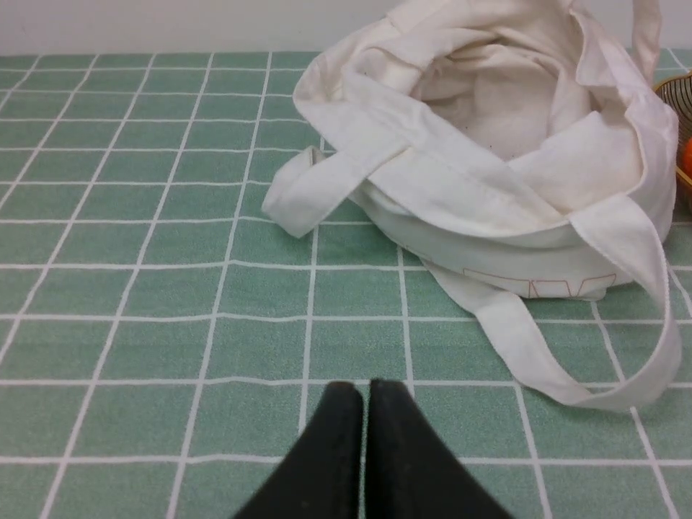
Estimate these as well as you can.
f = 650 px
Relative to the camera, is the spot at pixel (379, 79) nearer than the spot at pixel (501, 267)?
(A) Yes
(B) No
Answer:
B
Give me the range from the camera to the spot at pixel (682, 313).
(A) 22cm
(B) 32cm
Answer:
B
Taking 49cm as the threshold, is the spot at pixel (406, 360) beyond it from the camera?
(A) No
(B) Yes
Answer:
A
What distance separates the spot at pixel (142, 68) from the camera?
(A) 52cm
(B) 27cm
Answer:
A
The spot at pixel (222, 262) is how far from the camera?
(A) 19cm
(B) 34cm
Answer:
B
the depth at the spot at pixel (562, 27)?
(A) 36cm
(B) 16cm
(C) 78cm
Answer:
A
